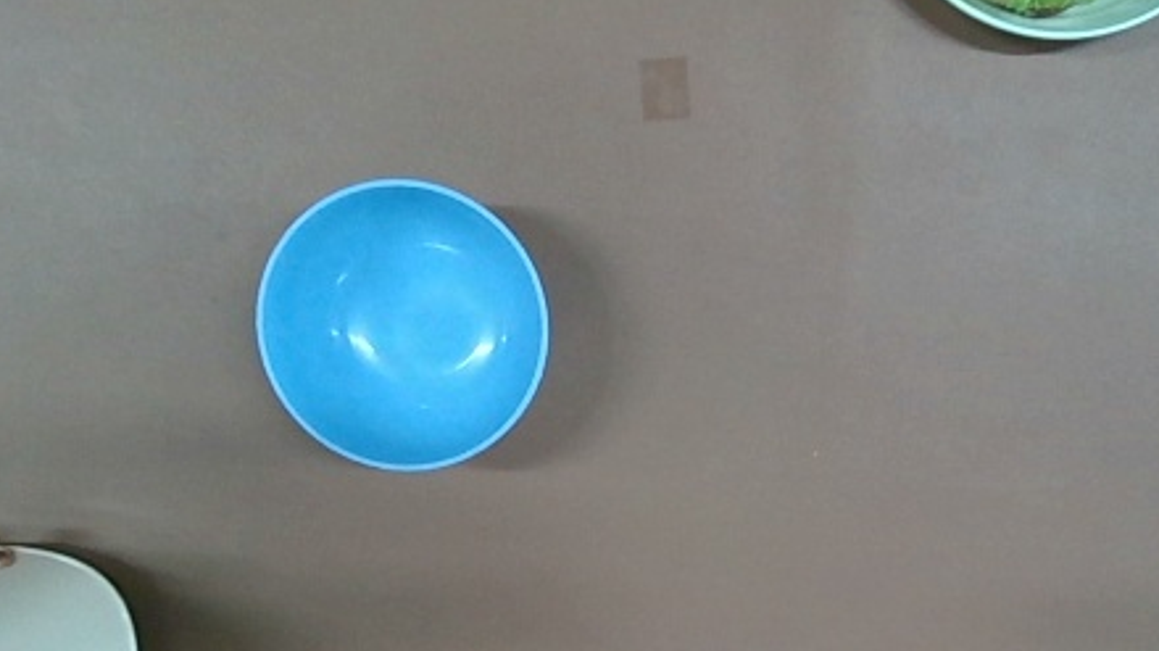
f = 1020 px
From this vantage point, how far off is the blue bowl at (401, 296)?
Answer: 20.4 in.
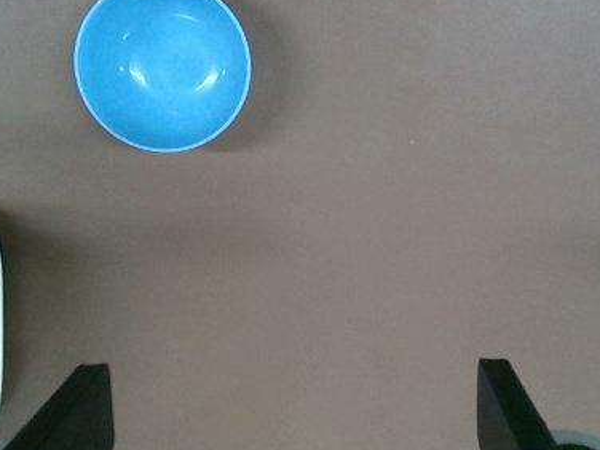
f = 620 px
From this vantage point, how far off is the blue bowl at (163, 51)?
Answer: 20.4 in.
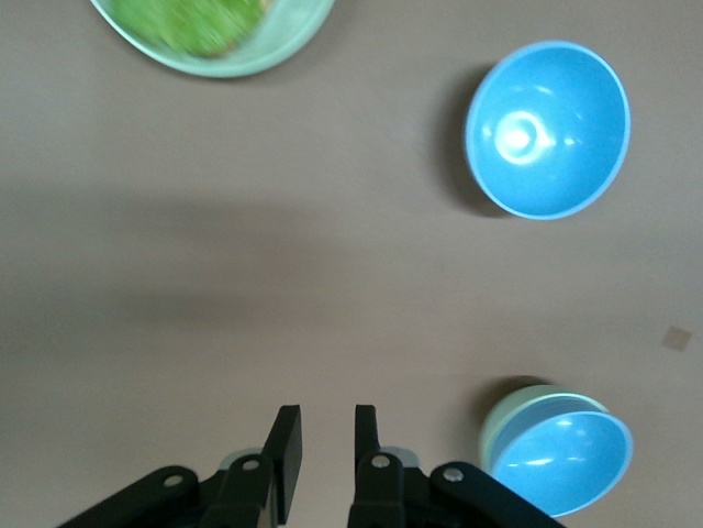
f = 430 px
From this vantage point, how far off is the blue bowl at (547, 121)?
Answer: 14.6 in.
